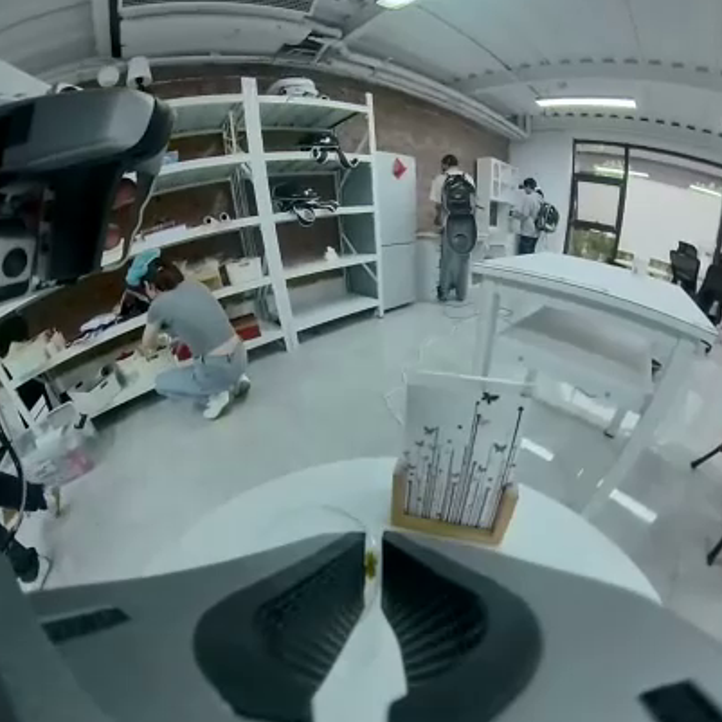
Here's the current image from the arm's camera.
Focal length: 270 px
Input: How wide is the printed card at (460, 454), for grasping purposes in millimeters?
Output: 89
